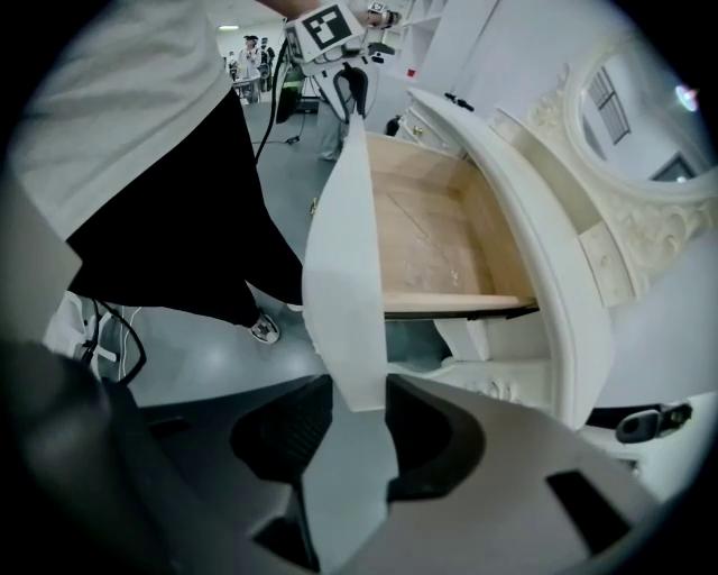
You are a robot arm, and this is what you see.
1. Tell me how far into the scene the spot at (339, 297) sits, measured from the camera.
3.8 in
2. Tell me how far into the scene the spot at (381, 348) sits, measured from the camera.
3.8 in
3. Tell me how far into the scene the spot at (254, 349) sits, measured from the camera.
28.2 in
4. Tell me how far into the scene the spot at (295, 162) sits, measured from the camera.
44.9 in
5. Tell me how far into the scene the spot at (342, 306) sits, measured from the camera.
3.8 in
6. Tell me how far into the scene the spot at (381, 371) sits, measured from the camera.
3.7 in
